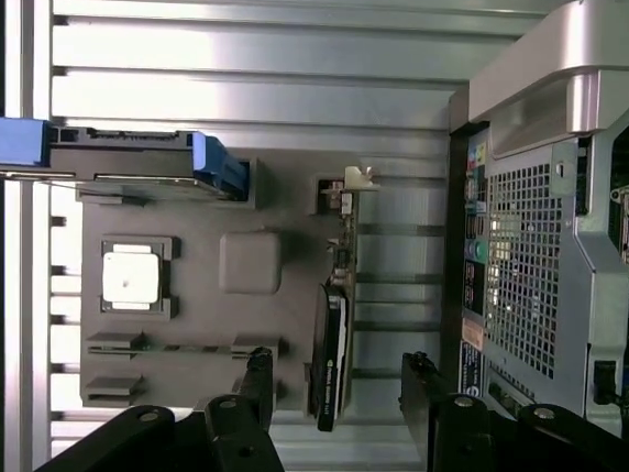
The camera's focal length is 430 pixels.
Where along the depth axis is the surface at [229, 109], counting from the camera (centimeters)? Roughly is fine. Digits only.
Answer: 35
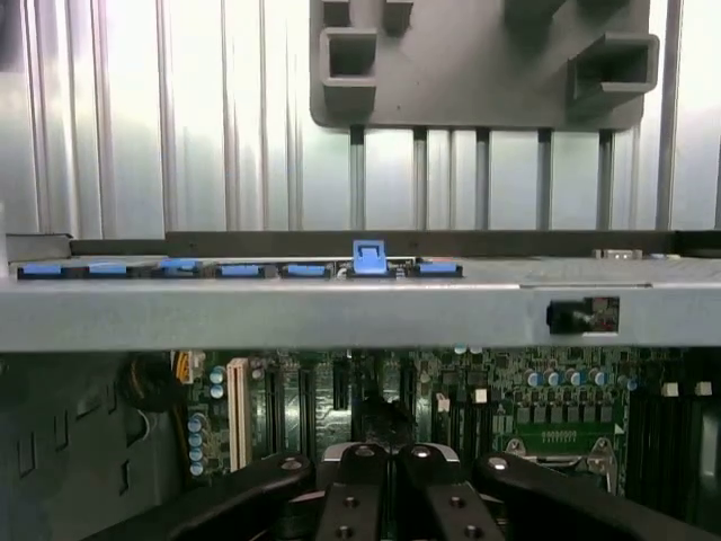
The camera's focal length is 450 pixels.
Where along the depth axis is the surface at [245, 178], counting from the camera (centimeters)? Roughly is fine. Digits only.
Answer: 28
